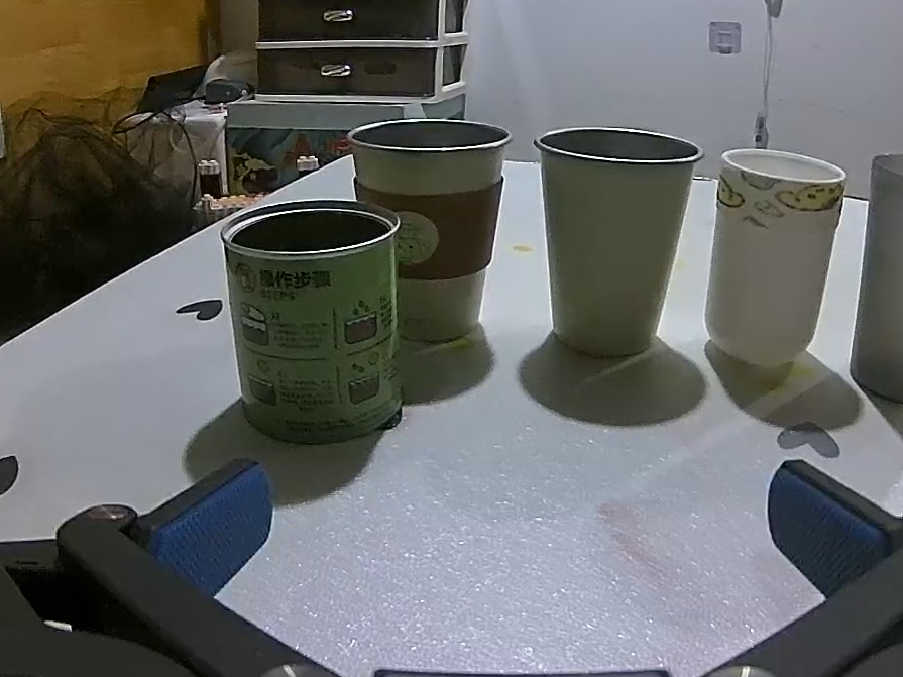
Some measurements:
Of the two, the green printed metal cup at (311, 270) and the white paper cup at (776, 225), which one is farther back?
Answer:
the white paper cup
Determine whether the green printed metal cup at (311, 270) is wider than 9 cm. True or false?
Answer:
false
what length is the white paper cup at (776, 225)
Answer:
11.2 cm
